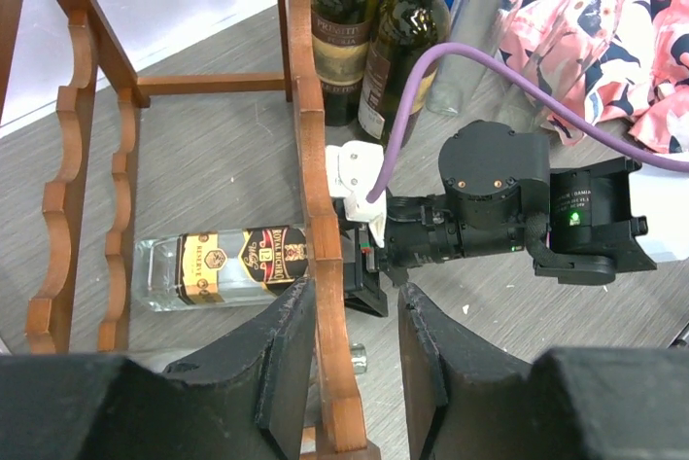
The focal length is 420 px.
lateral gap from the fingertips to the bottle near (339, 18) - left by 1.8 centimetres
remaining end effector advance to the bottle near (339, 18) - 33.3 centimetres
